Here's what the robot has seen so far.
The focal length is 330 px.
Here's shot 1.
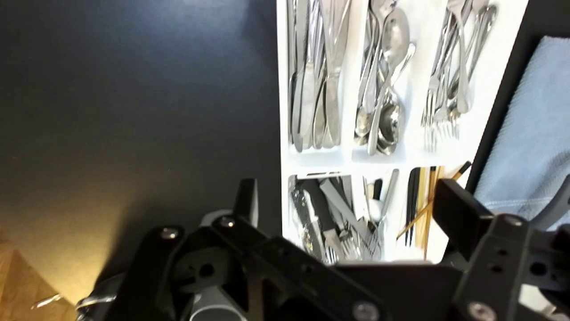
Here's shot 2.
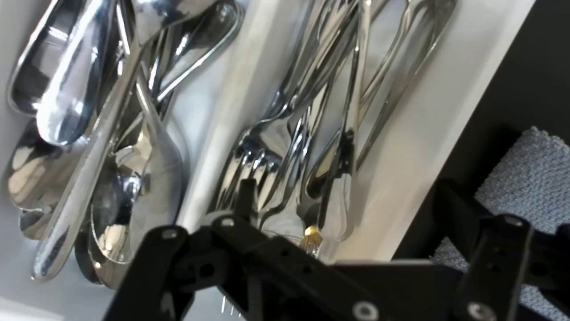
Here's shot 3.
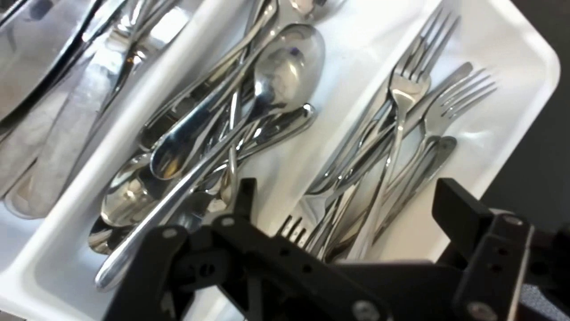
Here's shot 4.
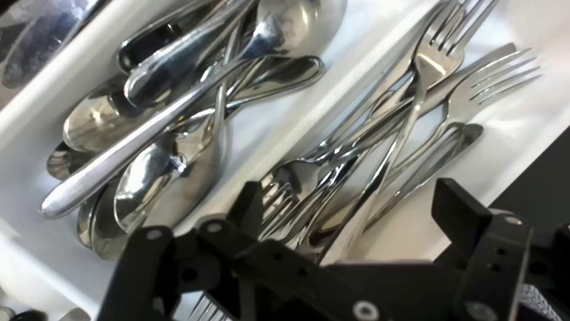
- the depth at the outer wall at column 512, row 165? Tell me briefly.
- That's 17.6 cm.
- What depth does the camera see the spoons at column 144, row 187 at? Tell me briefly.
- About 16.6 cm from the camera.
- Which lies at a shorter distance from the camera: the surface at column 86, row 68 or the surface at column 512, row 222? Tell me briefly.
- Looks like the surface at column 512, row 222.
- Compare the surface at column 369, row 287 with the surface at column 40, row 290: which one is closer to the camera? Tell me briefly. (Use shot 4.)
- The surface at column 369, row 287 is closest.
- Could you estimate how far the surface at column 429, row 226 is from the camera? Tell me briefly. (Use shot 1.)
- Looks like 54.7 cm.
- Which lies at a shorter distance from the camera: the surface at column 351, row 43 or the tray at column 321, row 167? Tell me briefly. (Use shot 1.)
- That would be the surface at column 351, row 43.
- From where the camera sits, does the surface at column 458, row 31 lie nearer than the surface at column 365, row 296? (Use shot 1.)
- No.
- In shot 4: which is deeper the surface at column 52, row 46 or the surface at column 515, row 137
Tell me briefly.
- Farther: the surface at column 515, row 137
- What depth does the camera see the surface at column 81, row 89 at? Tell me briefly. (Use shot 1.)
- Maybe 42.9 cm.
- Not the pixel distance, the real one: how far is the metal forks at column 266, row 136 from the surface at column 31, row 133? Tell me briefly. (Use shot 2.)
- My estimate is 10.8 cm.
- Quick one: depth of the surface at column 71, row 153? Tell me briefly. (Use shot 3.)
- Looks like 17.7 cm.
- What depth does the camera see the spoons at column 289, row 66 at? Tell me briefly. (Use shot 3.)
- The depth is 20.5 cm.
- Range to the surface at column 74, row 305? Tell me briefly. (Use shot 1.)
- I'd estimate 65.0 cm.
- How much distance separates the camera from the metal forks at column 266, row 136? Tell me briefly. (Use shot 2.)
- Estimated at 16.9 cm.
